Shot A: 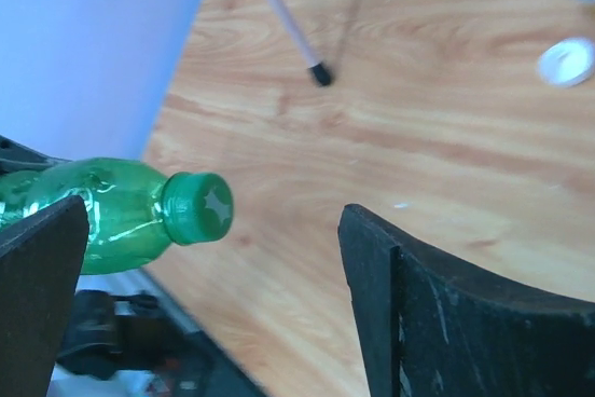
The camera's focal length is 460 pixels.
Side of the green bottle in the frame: left.
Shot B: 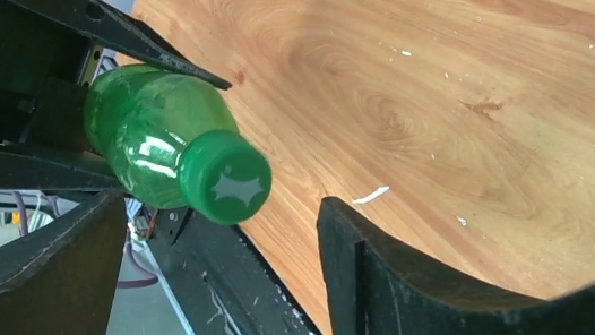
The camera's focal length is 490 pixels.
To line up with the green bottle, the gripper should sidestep left.
